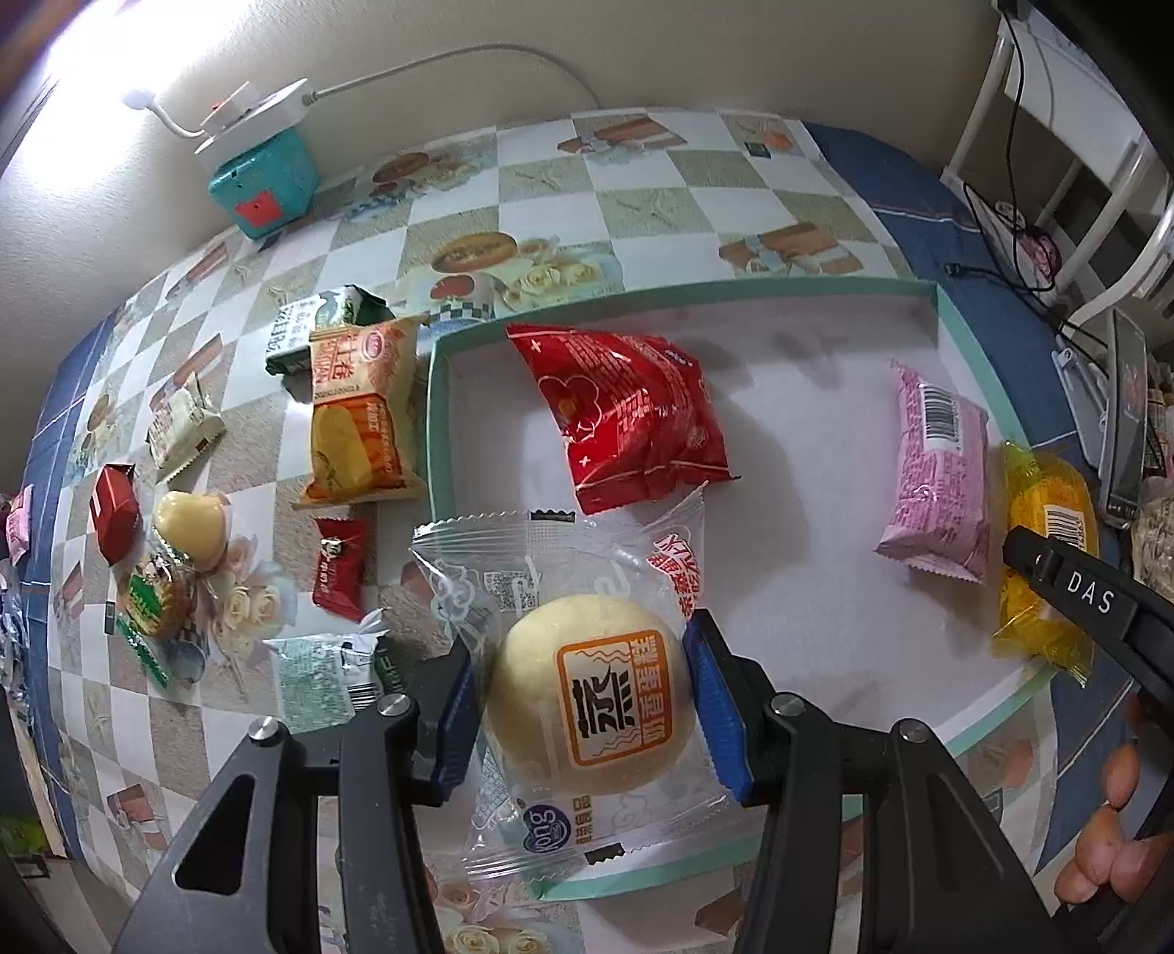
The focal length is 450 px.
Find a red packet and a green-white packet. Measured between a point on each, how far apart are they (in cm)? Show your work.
Red packet: at (632, 415), depth ≈ 15.7 cm
Green-white packet: at (327, 679), depth ≈ 14.1 cm
Difference in the image plane ≈ 15.0 cm
Depth difference = 15.7 − 14.1 = 1.6 cm
Distance = √(difference in the image plane² + depth difference²) = √(15.0² + 1.6²) = 15.1 cm
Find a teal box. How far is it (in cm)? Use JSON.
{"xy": [265, 184], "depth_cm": 23.1}
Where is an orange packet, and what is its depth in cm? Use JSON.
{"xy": [360, 419], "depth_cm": 16.6}
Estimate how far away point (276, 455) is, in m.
0.205
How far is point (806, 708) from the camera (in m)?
0.072
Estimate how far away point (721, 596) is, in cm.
17.0
